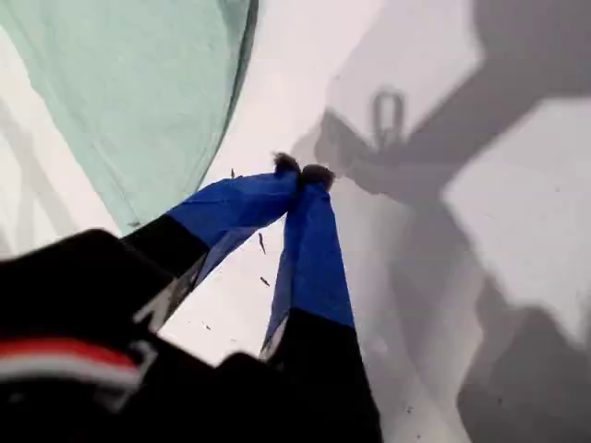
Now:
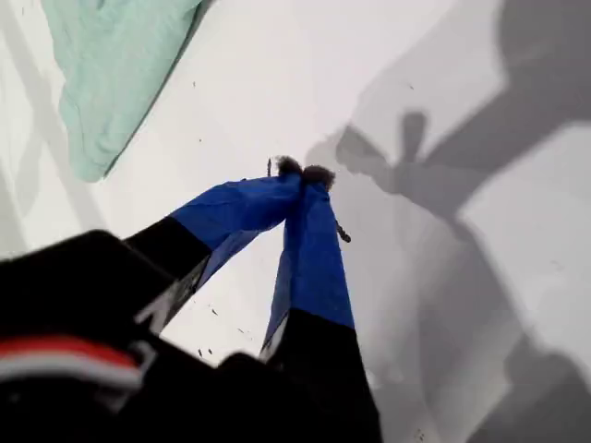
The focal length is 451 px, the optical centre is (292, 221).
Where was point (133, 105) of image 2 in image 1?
[105, 144]
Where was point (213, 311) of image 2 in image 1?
[206, 326]
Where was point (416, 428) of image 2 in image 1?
[405, 399]
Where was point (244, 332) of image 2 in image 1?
[235, 341]
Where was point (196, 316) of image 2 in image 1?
[191, 335]
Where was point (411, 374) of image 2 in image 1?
[391, 345]
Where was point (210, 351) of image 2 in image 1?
hidden
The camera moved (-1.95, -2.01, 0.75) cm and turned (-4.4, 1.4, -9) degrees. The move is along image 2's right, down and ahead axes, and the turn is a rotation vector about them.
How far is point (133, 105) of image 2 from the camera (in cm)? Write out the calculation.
Match in image 1: (105, 144)
Lens distortion: small
With the camera's turn undone = (105, 144) rotated by (4.4, -1.4, 9) degrees = (106, 77)
Disparity in y = 77 − 105 = -28 px
Pixels from centre = 77 − 221 = -144 px
Depth = (focal length × move down − pixels from centre × move ahead) ÷ disparity = (451 × (-2.01) − (-144) × 0.75) ÷ (-28) = (-906.51 − (-108)) ÷ (-28) = -798.51 ÷ (-28) = 28.5 cm
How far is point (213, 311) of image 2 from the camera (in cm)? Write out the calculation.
Match in image 1: (206, 326)
Lens distortion: small
With the camera's turn undone = (206, 326) rotated by (4.4, -1.4, 9) degrees = (183, 275)
Disparity in y = 275 − 311 = -36 px
Pixels from centre = 275 − 221 = 54 px
Depth = (focal length × move down − pixels from centre × move ahead) ÷ disparity = (451 × (-2.01) − 54 × 0.75) ÷ (-36) = (-906.51 − 40.5) ÷ (-36) = -947.01 ÷ (-36) = 26.3 cm
